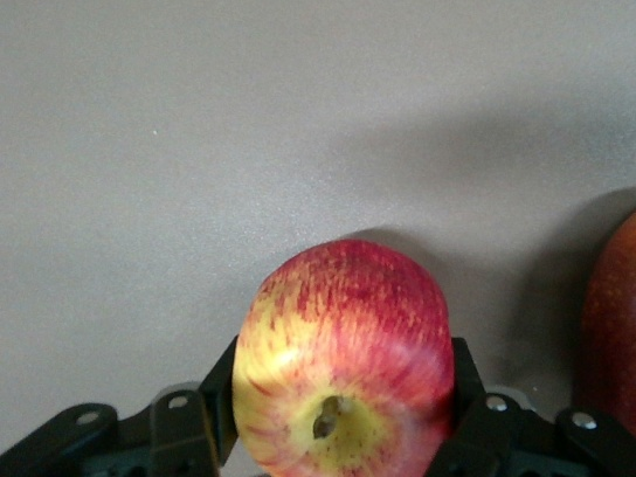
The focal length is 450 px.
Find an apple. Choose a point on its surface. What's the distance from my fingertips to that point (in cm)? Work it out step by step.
Where the fingertips would meet: at (349, 372), depth ≈ 16.4 cm
Apple: at (344, 380), depth ≈ 11.0 cm
Ahead = object depth − fingertip depth = 11.0 − 16.4 = -5.4 cm
Right of the fingertips ≈ 0.2 cm
Down from the fingertips ≈ -1.9 cm
Straight-line distance = √(ahead² + right² + down²) = √((-5.4)² + 0.2² + (-1.9)²) = 5.7 cm
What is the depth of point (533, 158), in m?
0.171
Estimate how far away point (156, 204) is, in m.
0.192
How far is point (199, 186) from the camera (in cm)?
18.9
